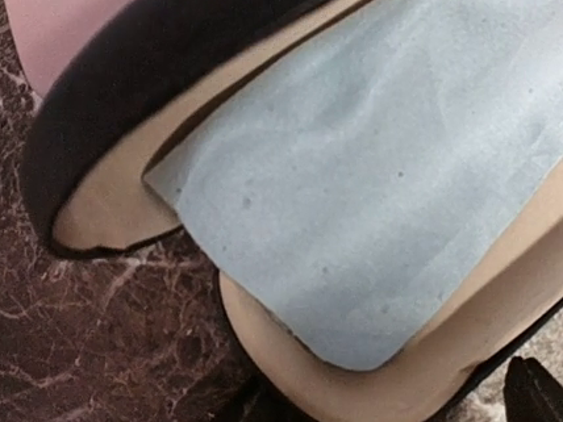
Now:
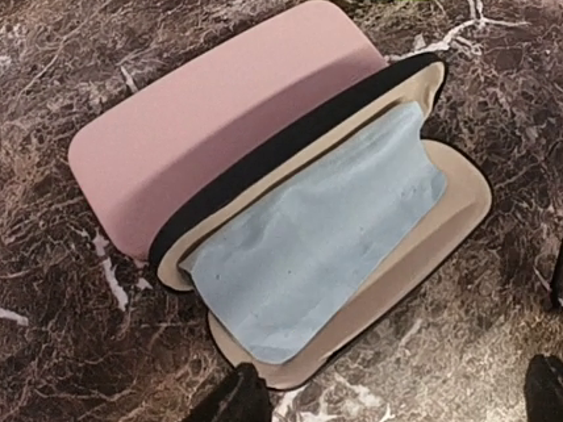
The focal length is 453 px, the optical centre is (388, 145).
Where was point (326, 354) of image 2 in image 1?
[473, 371]
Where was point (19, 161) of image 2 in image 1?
out of view
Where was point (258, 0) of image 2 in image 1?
out of view
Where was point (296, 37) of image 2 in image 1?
out of view
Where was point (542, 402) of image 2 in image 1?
on the gripper
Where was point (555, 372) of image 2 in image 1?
on the gripper
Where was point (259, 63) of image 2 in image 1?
out of view
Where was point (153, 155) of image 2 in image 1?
out of view
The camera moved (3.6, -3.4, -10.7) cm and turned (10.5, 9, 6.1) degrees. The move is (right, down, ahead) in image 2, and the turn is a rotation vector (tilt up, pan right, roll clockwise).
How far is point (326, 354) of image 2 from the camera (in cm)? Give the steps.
Same point in image 1: (473, 371)
Lens distortion: too large to triangulate
Depth by eye: about 17.7 cm
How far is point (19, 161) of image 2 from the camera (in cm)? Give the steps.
Same point in image 1: out of view, so can't triangulate
Depth by eye: about 18.2 cm
